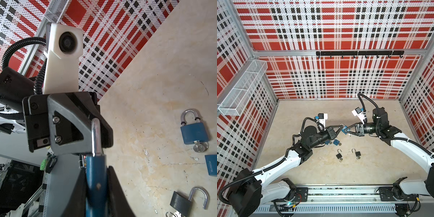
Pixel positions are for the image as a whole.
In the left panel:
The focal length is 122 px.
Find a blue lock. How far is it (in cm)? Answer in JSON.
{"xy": [95, 169], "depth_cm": 7.4}
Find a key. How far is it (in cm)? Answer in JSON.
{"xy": [199, 147], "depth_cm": 25.8}
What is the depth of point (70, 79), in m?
0.162
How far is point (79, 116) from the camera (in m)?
0.108
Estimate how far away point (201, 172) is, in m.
0.246
